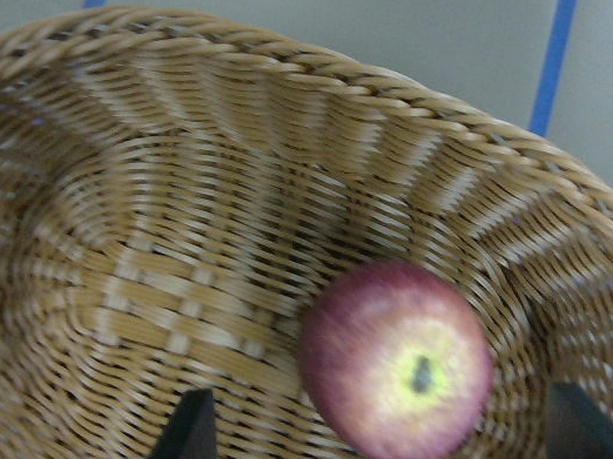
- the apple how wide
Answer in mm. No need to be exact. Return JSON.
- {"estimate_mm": 80}
